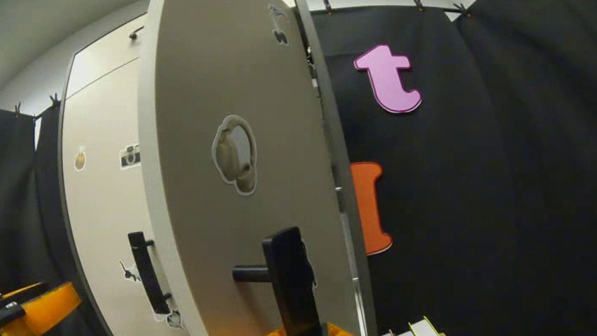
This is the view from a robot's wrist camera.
(1) Estimate how far from the lens point x=175, y=251 is.
Solution: 11.0 centimetres
(2) what is distance of point x=343, y=87 to the camera
Solution: 78.4 centimetres
(3) How far off is point x=421, y=141 from whoever took this picture?
Solution: 72.4 centimetres
(4) Need depth of point x=312, y=160 from the camera.
Solution: 26.5 centimetres
(5) distance camera point x=485, y=106
Solution: 70.8 centimetres
(6) Checking: how far is point x=147, y=53 from my camera right now?
Solution: 12.1 centimetres
(7) At what distance from the camera does point x=307, y=331 appear?
Solution: 11.1 centimetres
